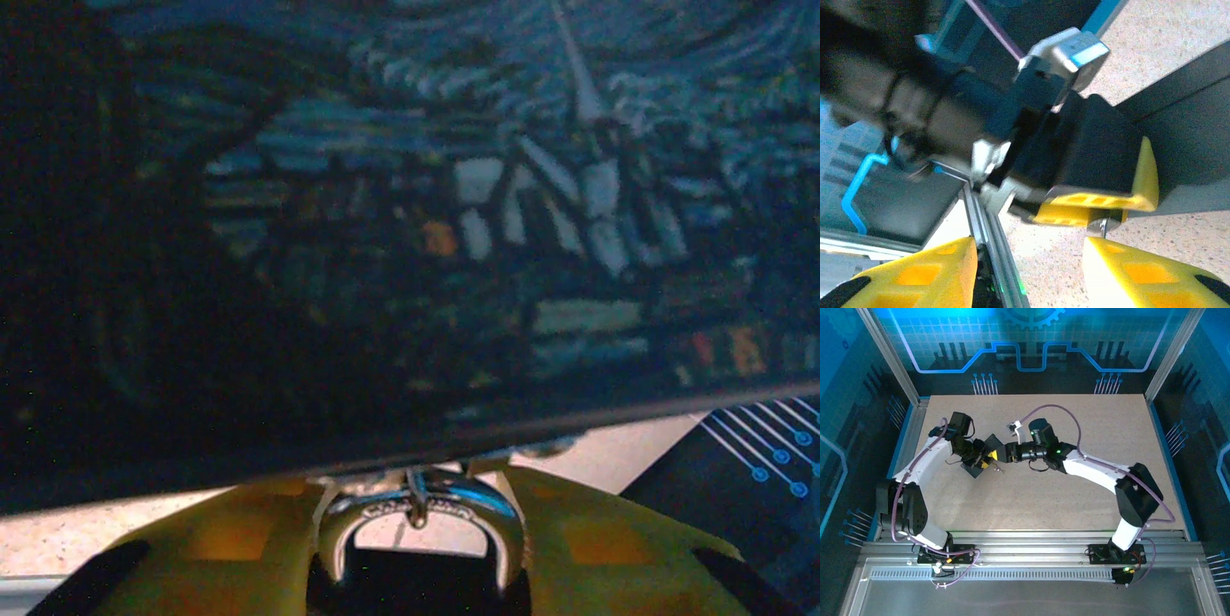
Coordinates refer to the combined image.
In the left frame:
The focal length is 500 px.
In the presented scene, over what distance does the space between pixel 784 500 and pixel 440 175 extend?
795mm

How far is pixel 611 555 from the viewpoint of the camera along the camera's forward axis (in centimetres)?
6.1

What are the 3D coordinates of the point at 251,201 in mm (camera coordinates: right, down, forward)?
(-28, -19, 87)

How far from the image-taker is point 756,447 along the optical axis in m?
0.692

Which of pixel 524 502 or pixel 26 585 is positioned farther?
pixel 26 585

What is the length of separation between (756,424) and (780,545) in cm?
15.3

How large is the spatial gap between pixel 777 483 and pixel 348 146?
809 mm

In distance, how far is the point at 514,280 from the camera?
97 mm

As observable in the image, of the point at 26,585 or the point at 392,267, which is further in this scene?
the point at 26,585

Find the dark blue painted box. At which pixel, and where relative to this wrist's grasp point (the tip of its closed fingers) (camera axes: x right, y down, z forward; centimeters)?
[448, 218], offset (0.6, -5.1, 0.3)

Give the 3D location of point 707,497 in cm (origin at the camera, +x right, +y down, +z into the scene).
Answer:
(42.3, 26.9, 70.1)

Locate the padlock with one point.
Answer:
[422,593]

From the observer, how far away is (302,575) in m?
0.058

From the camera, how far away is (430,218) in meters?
0.095

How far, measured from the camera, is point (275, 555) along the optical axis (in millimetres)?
60

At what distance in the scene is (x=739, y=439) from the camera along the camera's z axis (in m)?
0.707

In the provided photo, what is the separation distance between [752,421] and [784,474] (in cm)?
7.6

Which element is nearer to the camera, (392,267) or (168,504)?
(392,267)

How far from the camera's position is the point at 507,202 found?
0.099m
